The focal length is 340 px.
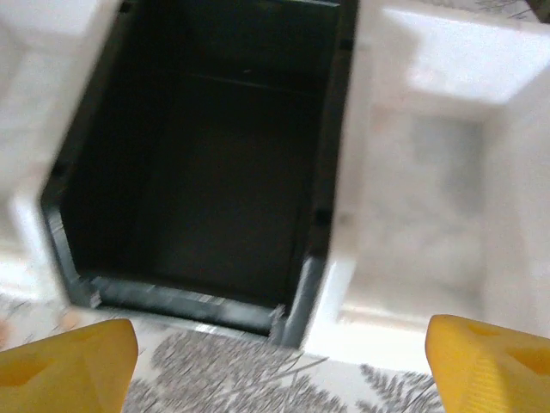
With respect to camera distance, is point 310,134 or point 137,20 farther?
point 310,134

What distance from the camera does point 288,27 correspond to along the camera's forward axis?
0.625ft

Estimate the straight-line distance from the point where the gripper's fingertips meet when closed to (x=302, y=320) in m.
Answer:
0.064

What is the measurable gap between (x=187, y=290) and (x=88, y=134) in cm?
8.3

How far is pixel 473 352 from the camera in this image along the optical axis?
7.3 cm

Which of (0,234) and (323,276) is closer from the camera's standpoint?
(323,276)

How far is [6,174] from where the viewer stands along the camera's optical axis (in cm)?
22.0

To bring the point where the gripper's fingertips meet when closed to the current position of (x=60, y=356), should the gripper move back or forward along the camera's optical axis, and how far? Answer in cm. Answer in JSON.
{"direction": "back", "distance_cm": 2.4}

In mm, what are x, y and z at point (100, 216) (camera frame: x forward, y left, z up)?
(165, 88, -5)

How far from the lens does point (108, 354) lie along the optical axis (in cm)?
8.0

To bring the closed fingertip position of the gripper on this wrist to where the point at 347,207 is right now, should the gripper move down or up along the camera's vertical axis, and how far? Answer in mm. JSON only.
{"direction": "up", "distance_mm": 35}

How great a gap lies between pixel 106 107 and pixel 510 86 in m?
0.230

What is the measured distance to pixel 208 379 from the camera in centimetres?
18.9

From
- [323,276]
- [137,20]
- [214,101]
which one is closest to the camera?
[323,276]

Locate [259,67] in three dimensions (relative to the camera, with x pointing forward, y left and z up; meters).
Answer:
(0.226, 0.012, 0.093)

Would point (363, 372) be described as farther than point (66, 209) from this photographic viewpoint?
Yes

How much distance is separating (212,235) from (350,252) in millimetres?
103

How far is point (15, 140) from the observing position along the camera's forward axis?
228 millimetres

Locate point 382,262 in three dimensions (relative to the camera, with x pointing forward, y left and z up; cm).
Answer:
(21.1, -6.6, -3.6)

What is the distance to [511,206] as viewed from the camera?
200 mm

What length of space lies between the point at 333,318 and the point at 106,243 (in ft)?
0.399

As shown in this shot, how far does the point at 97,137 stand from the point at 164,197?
0.226 ft

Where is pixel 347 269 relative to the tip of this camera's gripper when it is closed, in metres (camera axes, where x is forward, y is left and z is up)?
(0.042, -0.027, 0.010)

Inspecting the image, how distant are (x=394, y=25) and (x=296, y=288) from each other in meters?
0.146

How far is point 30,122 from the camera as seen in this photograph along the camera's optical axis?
232 millimetres

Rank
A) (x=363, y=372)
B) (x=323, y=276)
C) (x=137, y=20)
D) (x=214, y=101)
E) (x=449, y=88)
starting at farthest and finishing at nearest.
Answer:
(x=214, y=101) → (x=449, y=88) → (x=363, y=372) → (x=137, y=20) → (x=323, y=276)

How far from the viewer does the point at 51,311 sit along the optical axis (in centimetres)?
19.7
